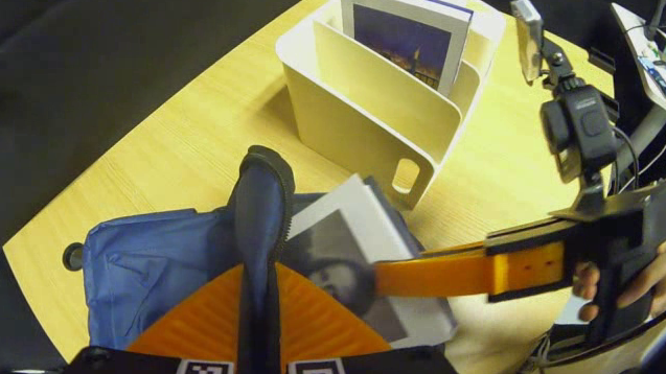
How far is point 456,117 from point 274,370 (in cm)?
38.7

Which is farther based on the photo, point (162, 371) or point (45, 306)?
point (45, 306)

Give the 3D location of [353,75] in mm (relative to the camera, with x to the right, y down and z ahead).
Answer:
(35, -174, 447)

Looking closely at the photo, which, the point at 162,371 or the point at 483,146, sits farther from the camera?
the point at 483,146

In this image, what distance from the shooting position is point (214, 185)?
1.591 ft

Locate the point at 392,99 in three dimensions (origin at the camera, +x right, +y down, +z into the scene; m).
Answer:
(0.086, -0.132, 0.445)

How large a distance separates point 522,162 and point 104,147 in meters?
0.71

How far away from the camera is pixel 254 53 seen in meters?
0.60

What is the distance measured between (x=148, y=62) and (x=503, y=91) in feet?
2.08

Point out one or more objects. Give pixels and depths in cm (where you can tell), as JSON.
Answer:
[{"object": "wooden table", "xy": [207, 117], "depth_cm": 53.7}, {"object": "bag", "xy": [260, 190]}, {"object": "cream bookshelf", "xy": [385, 107], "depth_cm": 46.8}]

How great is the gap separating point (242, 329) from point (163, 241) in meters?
0.29

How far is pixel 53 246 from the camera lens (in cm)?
41.1

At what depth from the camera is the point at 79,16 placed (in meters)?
0.25

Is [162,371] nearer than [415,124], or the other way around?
[162,371]

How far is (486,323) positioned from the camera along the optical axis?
400 millimetres

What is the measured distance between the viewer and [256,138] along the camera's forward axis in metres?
0.52

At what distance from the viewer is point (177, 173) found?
49.0 cm

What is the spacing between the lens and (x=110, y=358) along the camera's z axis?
6.2cm
